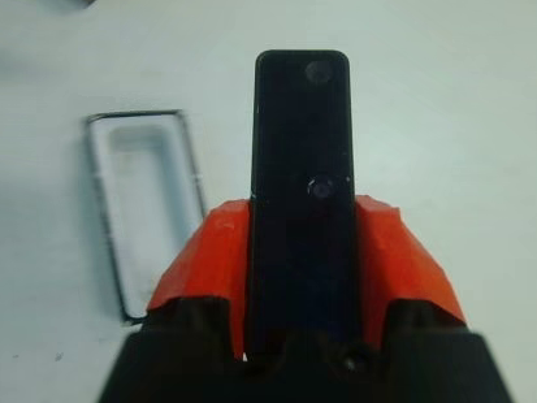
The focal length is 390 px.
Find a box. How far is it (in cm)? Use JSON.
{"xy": [147, 211], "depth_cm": 21.4}
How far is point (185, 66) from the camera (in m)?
0.24
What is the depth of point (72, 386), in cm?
19.1
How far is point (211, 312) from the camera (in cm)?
7.3
